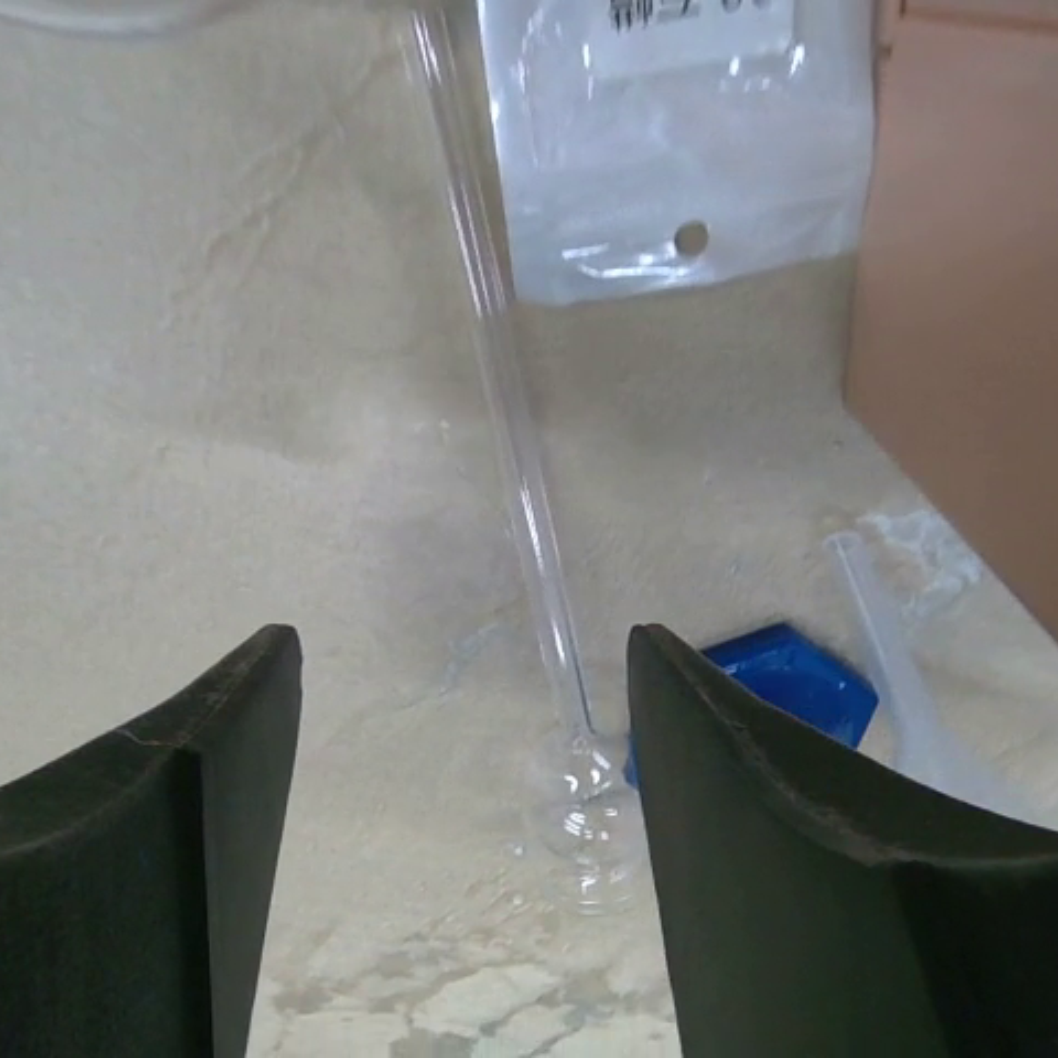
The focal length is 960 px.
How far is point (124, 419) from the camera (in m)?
0.172
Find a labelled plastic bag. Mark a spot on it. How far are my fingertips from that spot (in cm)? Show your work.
Where the fingertips would meet: at (463, 643), depth ≈ 15.0 cm
Labelled plastic bag: at (679, 109), depth ≈ 14.6 cm
Forward = object depth - fingertip depth = 14.6 - 15.0 = -0.4 cm
Right of the fingertips ≈ 3.3 cm
Down from the fingertips ≈ -8.2 cm
Total distance = √(forward² + right² + down²) = √((-0.4)² + 3.3² + (-8.2)²) = 8.8 cm
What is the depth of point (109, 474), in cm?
17.8
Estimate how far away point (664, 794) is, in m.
0.120
